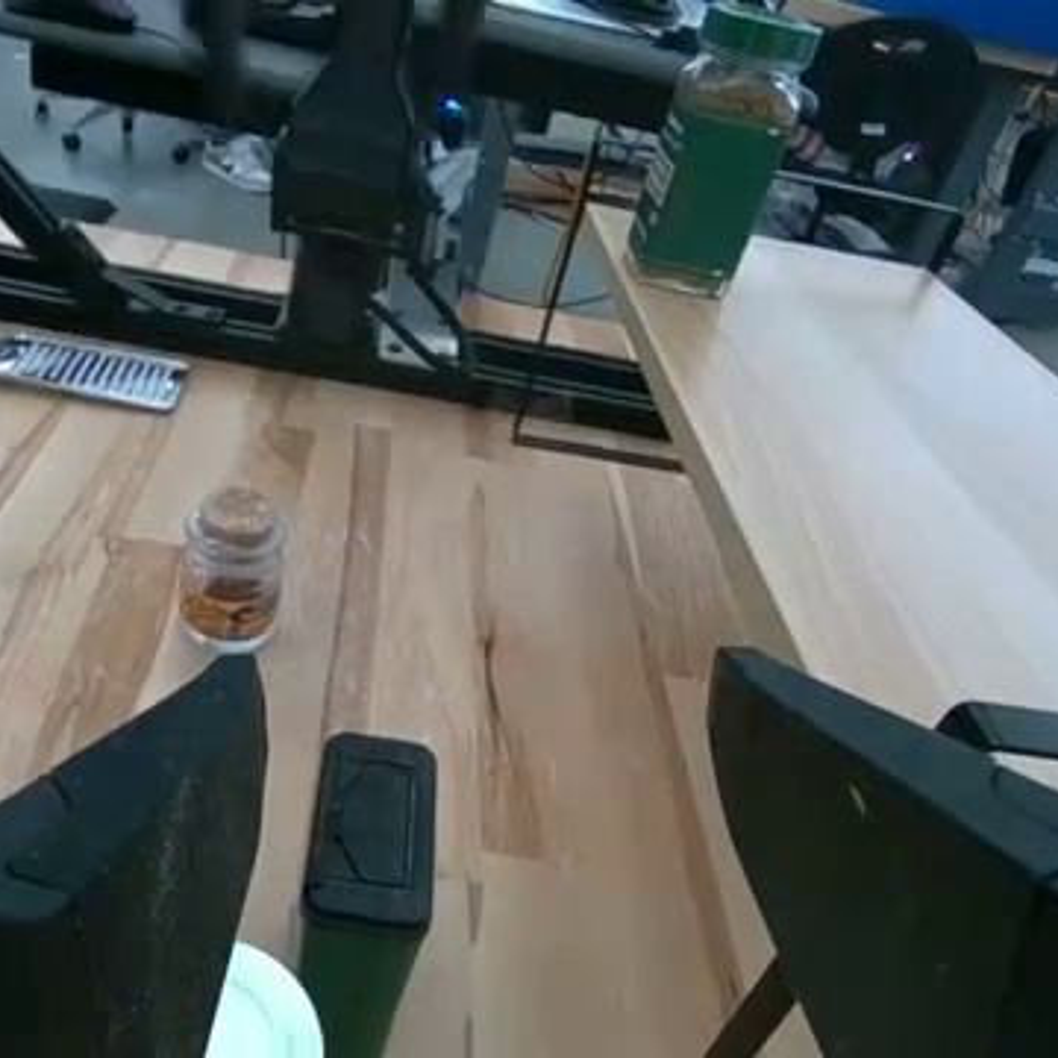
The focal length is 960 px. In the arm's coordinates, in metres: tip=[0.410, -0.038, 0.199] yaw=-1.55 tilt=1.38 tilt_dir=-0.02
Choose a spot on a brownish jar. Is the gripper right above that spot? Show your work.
Brownish jar: at (233, 568)
Where the gripper would land: below the picture
Gap right in the picture ≈ -0.049 m
Gap up in the picture ≈ 0.228 m
Picture right, in the arm's axes = (cos(yaw), sin(yaw)) = (cos(-1.55), sin(-1.55)) = (0.021, -1.000)
Picture up, in the arm's axes = (-sin(yaw), cos(yaw)) = (1.000, 0.021)
Move = gap right × picture right + gap up × picture up = -0.049 × (0.021, -1.000) + 0.228 × (1.000, 0.021) = (0.227, 0.054) m
Target = tip + move = (0.410, -0.038) + (0.227, 0.054) = (0.637, 0.016) m
Distance to move = √(0.227² + 0.054²) = 0.233 m
Lined up (within 0.02 m)? 0.233 ≥ 0.02, so no
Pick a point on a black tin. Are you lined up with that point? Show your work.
Black tin: at (365, 839)
Where the gripper would land: below the picture
Gap right in the picture ≈ 0.003 m
Gap up in the picture ≈ 0.077 m
Picture right, in the arm's axes = (cos(yaw), sin(yaw)) = (cos(-1.55), sin(-1.55)) = (0.021, -1.000)
Picture up, in the arm's axes = (-sin(yaw), cos(yaw)) = (1.000, 0.021)
Move = gap right × picture right + gap up × picture up = 0.003 × (0.021, -1.000) + 0.077 × (1.000, 0.021) = (0.077, -0.001) m
Target = tip + move = (0.410, -0.038) + (0.077, -0.001) = (0.487, -0.039) m
Distance to move = √(0.077² + (-0.001)²) = 0.077 m
Lined up (within 0.02 m)? 0.077 ≥ 0.02, so no
